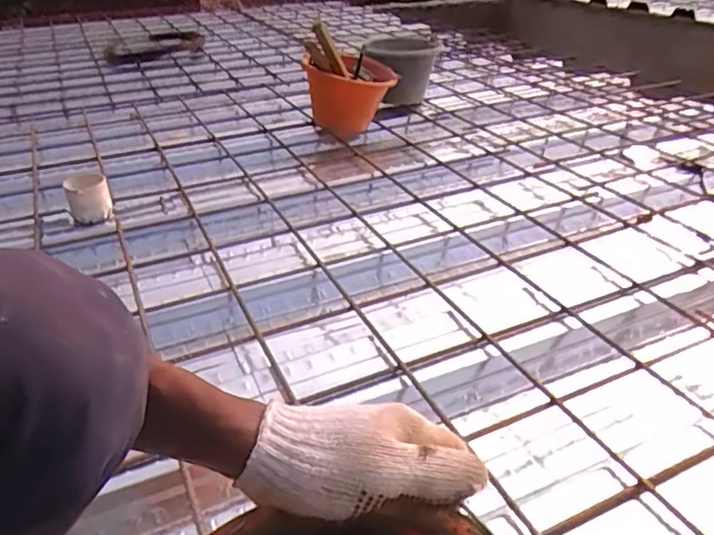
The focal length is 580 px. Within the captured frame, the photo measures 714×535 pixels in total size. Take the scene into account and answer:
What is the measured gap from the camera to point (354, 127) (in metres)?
1.578

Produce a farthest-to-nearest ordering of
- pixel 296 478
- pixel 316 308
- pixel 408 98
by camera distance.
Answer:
pixel 408 98, pixel 316 308, pixel 296 478

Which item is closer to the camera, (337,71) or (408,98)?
(337,71)

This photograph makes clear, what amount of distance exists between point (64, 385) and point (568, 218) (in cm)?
114.2

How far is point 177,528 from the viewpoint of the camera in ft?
2.184

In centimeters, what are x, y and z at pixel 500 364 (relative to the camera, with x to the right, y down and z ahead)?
(20.1, 13.7, 82.0)

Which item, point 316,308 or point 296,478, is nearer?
point 296,478

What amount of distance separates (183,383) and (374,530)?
0.203 meters

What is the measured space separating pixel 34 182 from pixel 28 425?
1.306 metres

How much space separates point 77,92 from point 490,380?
6.098 ft

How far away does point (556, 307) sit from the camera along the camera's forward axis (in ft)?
3.032

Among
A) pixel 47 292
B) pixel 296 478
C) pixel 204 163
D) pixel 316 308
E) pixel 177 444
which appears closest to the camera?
pixel 47 292

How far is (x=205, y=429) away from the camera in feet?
1.155

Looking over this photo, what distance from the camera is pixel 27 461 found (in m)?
0.253

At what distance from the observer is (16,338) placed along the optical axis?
0.807 feet

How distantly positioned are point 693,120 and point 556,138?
0.368 m

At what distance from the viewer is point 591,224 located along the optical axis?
1.223m

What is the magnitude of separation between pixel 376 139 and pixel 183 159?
53.4 cm

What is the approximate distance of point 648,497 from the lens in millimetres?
623

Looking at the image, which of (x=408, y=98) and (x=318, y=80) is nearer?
(x=318, y=80)

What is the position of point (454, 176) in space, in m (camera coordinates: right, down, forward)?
(0.237, -0.222, 1.417)

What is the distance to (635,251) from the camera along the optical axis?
1104 millimetres

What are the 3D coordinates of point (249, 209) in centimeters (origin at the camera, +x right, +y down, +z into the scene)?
(-24.0, -12.8, 129.4)
